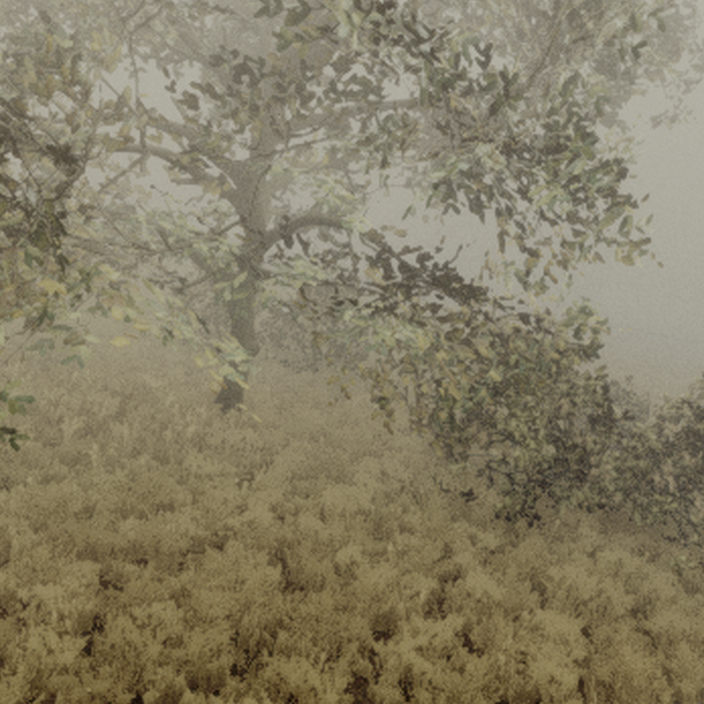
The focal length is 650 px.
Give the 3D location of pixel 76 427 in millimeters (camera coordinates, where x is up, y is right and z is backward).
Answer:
(-1070, -4097, -11128)

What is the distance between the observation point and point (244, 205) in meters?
12.4

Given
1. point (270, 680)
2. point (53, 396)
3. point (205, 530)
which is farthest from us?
point (53, 396)

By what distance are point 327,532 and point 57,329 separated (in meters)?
4.67

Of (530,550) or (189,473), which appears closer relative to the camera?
(530,550)

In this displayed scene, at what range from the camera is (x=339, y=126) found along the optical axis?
12.2 meters

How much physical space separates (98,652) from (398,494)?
5955 mm

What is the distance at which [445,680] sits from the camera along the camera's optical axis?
711 centimetres

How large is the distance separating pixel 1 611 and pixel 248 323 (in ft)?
23.0

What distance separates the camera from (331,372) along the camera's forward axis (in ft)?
60.5

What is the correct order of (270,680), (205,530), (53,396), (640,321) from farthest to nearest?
(640,321), (53,396), (205,530), (270,680)

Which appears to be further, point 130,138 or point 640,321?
point 640,321

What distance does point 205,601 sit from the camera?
23.8ft

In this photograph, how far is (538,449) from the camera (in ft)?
34.6

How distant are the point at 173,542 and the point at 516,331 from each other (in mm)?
5630

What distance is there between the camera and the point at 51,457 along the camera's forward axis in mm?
10652

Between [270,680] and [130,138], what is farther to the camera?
[130,138]

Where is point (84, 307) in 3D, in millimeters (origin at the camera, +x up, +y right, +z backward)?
(1438, -7518, -20522)

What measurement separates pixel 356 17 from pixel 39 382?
30.9 feet

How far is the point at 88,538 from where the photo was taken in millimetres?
8523

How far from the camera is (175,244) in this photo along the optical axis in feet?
31.1

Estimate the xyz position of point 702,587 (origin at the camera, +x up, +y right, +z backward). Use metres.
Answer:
(-3.78, 5.67, -10.08)

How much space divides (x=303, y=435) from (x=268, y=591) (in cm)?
572
